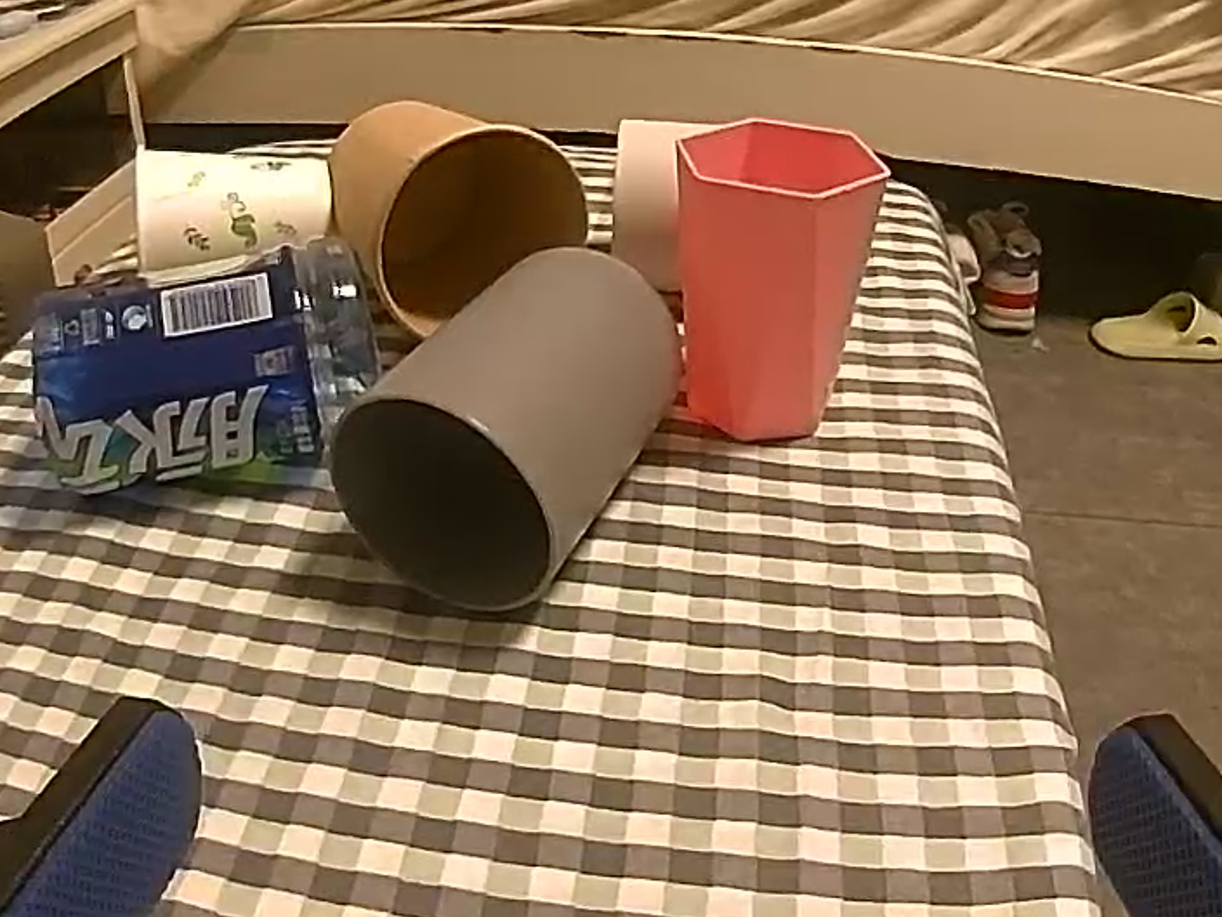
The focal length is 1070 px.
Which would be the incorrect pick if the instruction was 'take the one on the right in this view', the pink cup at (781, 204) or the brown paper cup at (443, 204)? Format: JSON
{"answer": "the brown paper cup"}
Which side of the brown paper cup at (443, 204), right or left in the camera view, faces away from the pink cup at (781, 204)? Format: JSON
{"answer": "left"}
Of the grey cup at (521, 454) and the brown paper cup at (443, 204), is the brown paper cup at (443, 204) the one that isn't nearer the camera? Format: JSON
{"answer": "yes"}
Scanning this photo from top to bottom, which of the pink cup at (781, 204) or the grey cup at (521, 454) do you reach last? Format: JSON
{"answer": "the grey cup"}
